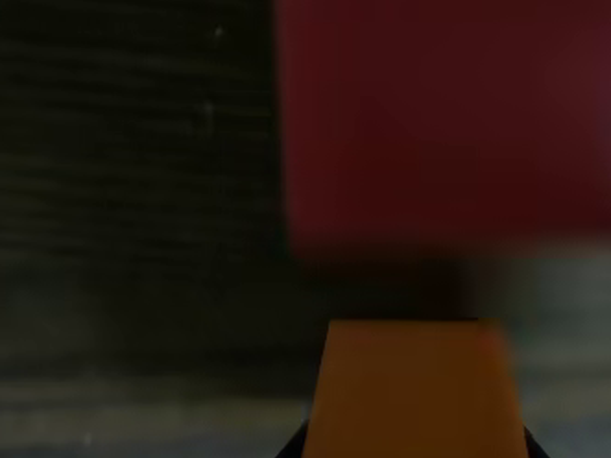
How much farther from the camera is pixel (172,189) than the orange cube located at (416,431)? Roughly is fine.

22 millimetres

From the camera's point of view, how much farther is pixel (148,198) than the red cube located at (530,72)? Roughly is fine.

20 millimetres

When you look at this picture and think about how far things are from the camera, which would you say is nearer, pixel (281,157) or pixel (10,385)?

pixel (281,157)

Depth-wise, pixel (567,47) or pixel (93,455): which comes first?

pixel (567,47)

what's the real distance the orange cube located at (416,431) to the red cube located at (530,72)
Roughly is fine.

47 millimetres

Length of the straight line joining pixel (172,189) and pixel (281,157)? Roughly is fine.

17 millimetres

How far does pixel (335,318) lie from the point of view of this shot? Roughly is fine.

99 millimetres

